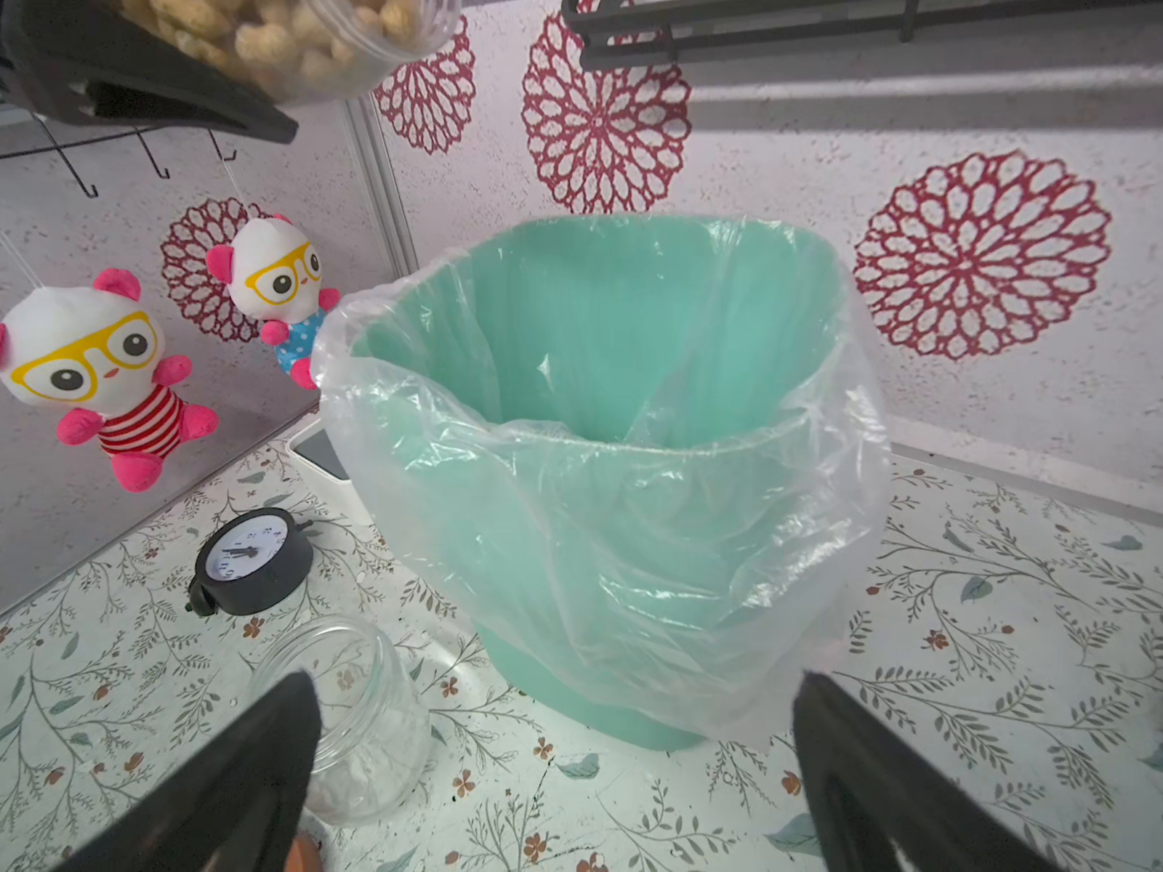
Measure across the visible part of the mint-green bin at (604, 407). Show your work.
Real size ~ 19.1 cm
Edges: (370, 511), (887, 452)
Size in the image = sqrt((887 - 370)**2 + (511 - 452)**2) = 520 px
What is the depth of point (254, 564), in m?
0.438
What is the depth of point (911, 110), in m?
0.400
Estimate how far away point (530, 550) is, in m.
0.182
